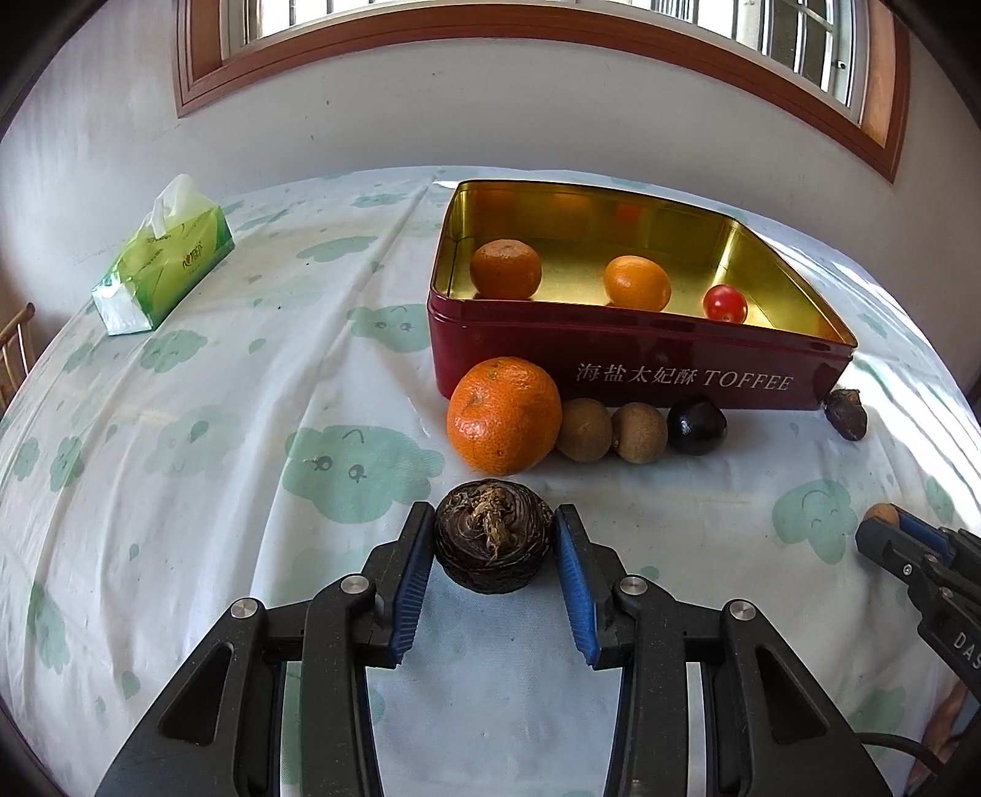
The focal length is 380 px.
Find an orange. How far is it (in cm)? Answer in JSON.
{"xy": [506, 408], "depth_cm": 11.9}
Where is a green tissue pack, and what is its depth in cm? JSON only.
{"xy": [195, 225], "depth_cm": 23.2}
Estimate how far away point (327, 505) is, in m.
0.128
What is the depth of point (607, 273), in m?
0.212
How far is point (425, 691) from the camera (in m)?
0.089
